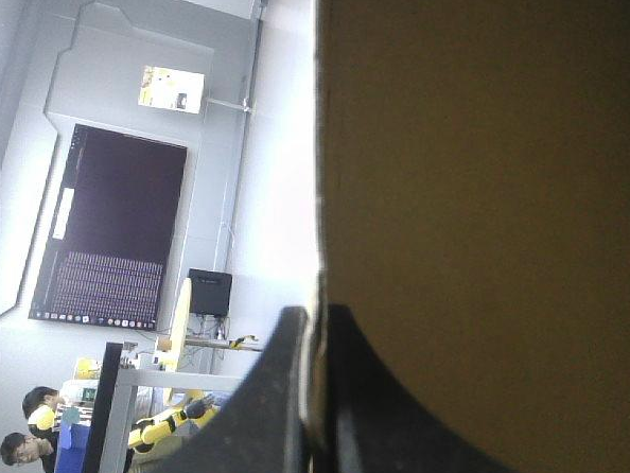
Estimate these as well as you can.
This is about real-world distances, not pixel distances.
The Euclidean distance from the spot at 145,37 to the spot at 47,150 measures 1.4 m.
From the viewpoint of this photo, the spot at 47,150 is 4.4 m away.
Comparing how far the spot at 254,97 and the spot at 27,158 are from the camera, the nearer is the spot at 27,158.
The distance between the lens and the spot at 204,170 is 4.9 m.
The spot at 145,37 is at a depth of 4.8 m.
The image puts the spot at 64,59 at a depth of 4.5 m.
In camera coordinates, the spot at 94,221 has a depth of 4.4 m.
A string stretched from the spot at 94,221 to the spot at 27,158 would measure 0.7 m.
